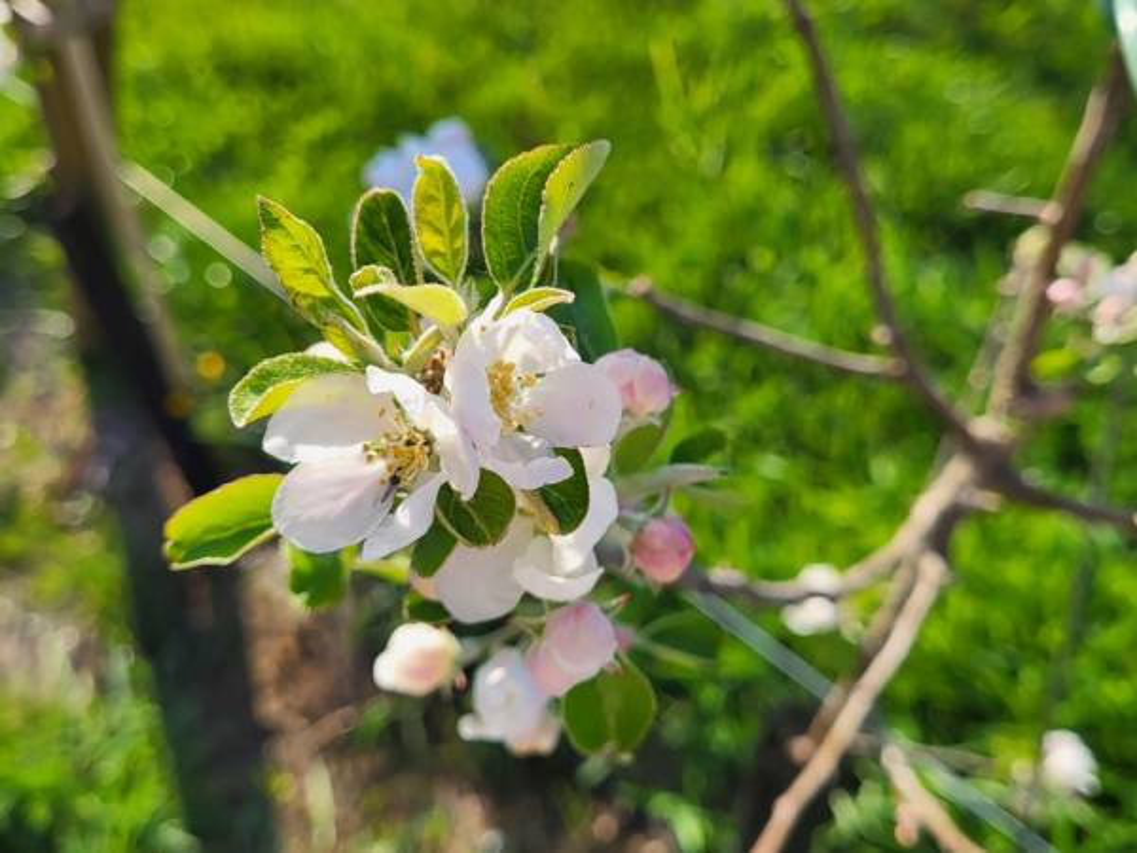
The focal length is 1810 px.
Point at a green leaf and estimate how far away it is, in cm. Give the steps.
Location: (516, 215)
Opposite edges: (499, 285), (535, 148)
Size in the image = √((535 - 499)² + (285 - 148)²) = 142 px
Real size ≈ 2.8 cm
Depth = focal length · real size / size in the image = 1810 · 2.8 / 142 = 35.7 cm
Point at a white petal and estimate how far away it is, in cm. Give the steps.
Location: (326, 419)
Opposite edges: (264, 442), (385, 400)
Size in the image = √((385 - 264)² + (442 - 400)²) = 128 px
Real size ≈ 2.5 cm
Depth = focal length · real size / size in the image = 1810 · 2.5 / 128 = 35.4 cm
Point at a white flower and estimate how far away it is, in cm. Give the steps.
Location: (364, 461)
Opposite edges: (277, 491), (461, 433)
Size in the image = √((461 - 277)² + (491 - 433)²) = 193 px
Real size ≈ 3.7 cm
Depth = focal length · real size / size in the image = 1810 · 3.7 / 193 = 34.7 cm
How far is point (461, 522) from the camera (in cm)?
34.6
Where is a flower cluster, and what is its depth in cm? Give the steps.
Location: (469, 450)
Opposite edges: (383, 194), (554, 745)
Size in the image = √((554 - 383)² + (745 - 194)²) = 577 px
Real size ≈ 11.3 cm
Depth = focal length · real size / size in the image = 1810 · 11.3 / 577 = 35.4 cm
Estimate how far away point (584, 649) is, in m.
0.380
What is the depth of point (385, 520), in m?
0.352
